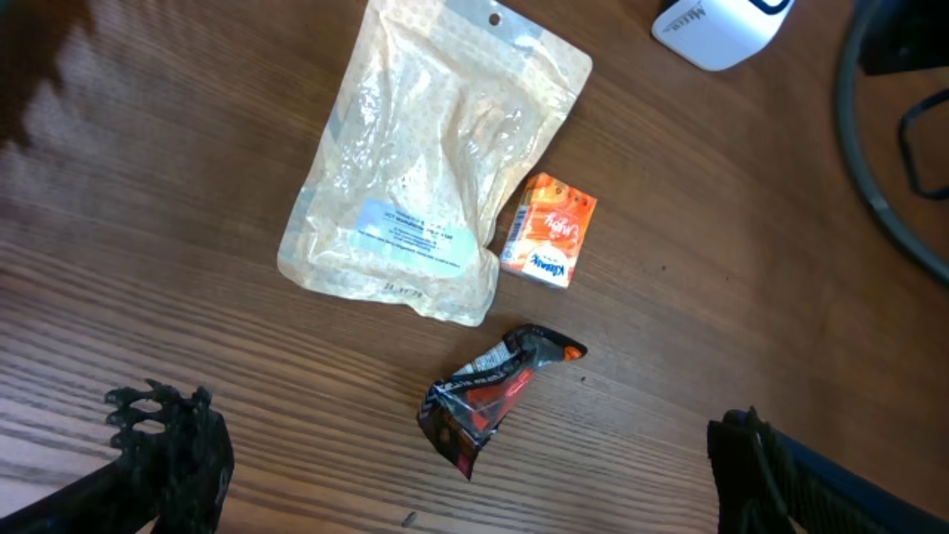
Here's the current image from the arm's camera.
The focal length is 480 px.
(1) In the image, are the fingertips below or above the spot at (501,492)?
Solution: above
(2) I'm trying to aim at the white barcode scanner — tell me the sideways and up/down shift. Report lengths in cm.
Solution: right by 19.5 cm, up by 7.5 cm
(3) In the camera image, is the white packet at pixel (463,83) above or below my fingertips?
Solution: above
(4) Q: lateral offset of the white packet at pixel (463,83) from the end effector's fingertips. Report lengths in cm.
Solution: left by 0.9 cm
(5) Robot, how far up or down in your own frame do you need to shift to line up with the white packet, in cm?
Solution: up by 4.1 cm
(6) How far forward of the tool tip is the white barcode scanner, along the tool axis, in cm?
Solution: 36.3 cm
